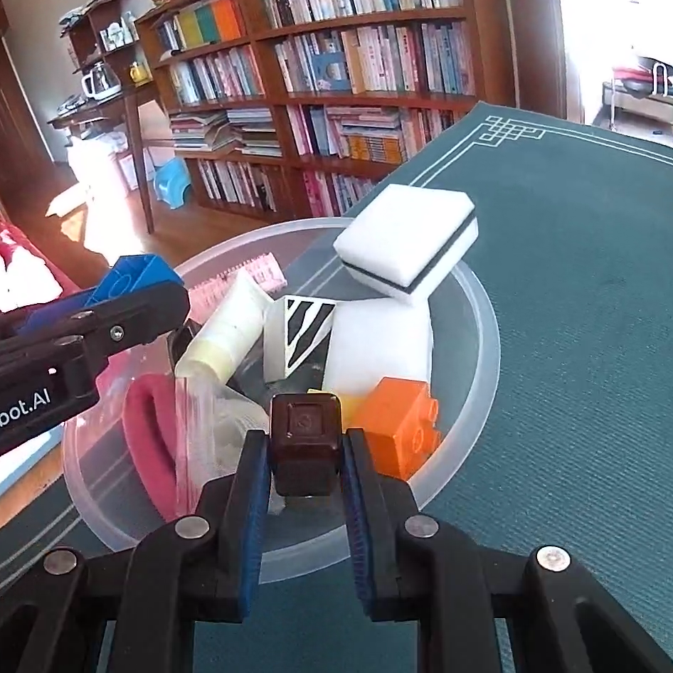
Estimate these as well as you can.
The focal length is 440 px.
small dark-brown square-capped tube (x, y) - x=305, y=442
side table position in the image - x=109, y=105
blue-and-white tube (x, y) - Not visible
